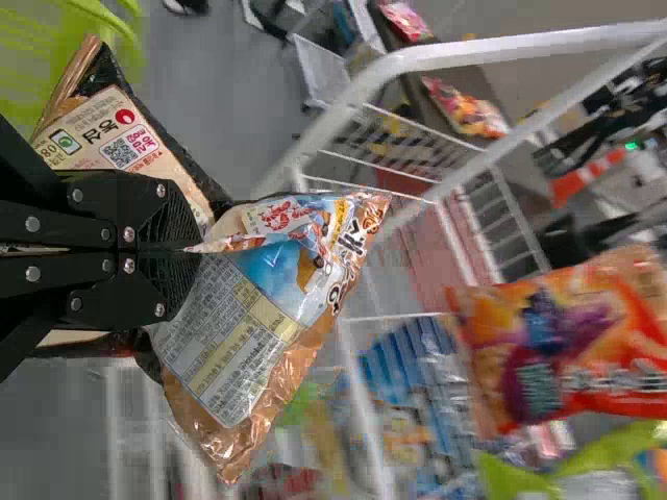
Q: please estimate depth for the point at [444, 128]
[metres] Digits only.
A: 1.27
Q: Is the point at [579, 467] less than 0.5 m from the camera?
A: Yes
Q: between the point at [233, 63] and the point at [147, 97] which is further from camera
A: point at [233, 63]
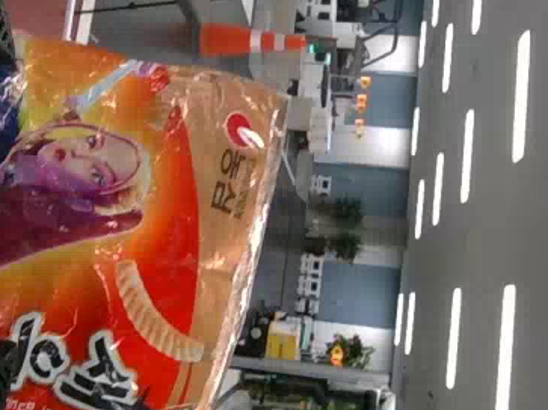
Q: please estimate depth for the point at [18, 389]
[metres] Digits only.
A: 0.20
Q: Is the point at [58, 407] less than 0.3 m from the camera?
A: Yes
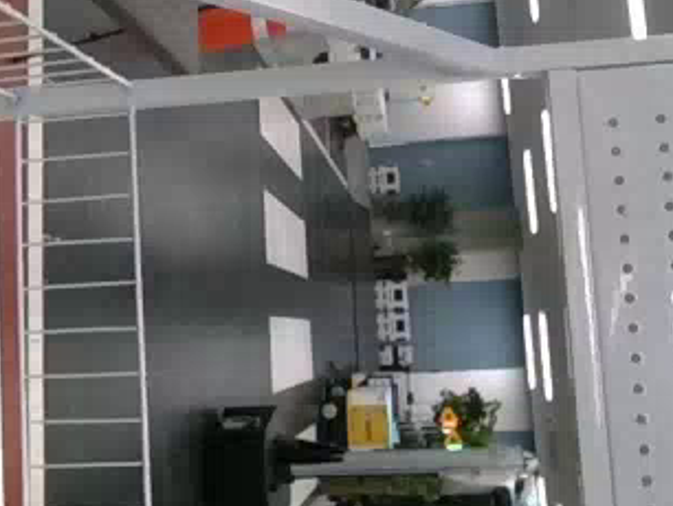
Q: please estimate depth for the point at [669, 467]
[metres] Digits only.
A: 0.48
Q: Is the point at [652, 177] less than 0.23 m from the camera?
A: No
